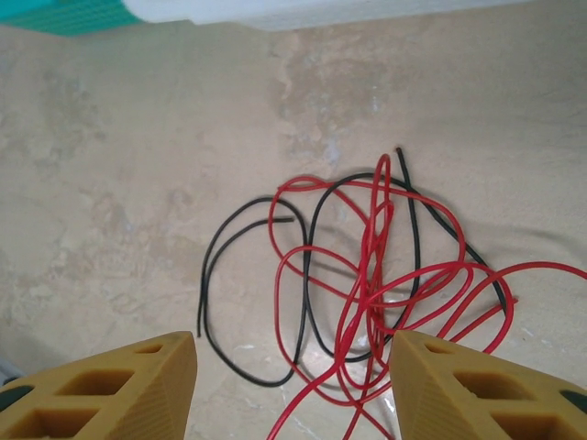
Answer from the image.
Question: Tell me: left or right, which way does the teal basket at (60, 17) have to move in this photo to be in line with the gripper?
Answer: right

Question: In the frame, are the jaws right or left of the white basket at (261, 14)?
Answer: right

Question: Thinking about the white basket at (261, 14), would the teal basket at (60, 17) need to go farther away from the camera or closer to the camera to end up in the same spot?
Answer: closer

